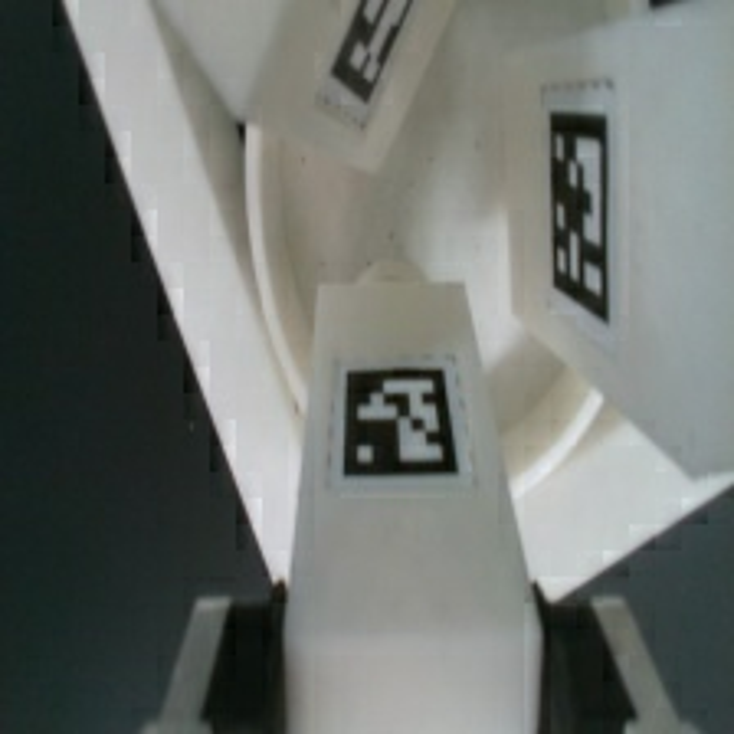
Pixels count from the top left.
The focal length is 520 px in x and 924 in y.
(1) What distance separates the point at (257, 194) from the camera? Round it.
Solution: Its depth is about 0.14m.
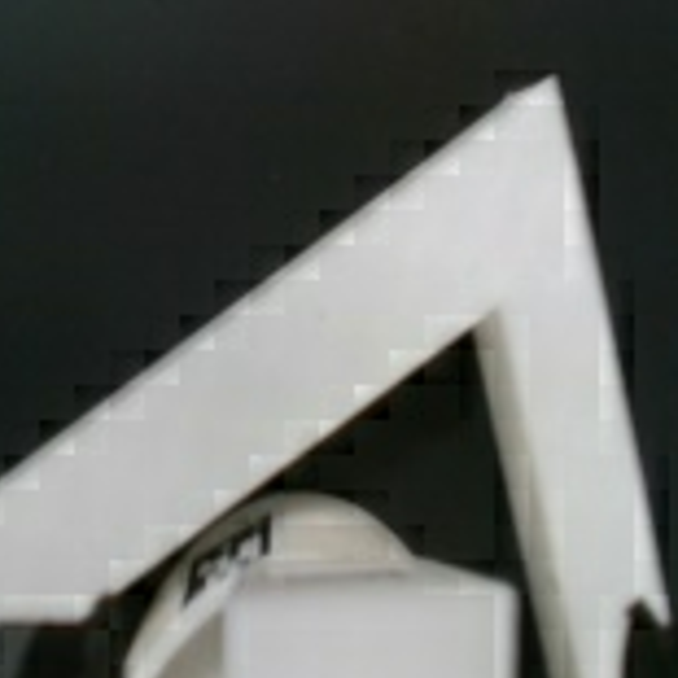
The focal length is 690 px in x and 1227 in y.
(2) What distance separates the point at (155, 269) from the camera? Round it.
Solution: Its depth is about 0.17m.
